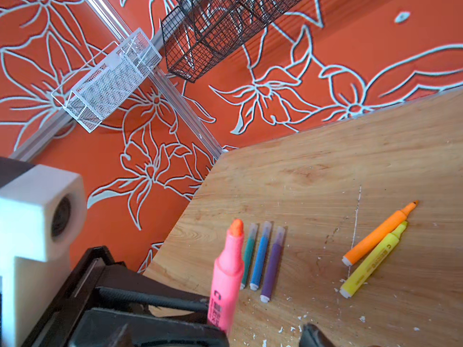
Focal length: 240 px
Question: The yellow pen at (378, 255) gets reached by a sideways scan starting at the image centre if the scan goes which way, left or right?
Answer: right

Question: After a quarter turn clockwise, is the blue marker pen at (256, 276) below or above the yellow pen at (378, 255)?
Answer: above

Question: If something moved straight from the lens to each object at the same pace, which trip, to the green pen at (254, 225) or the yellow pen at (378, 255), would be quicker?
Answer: the yellow pen

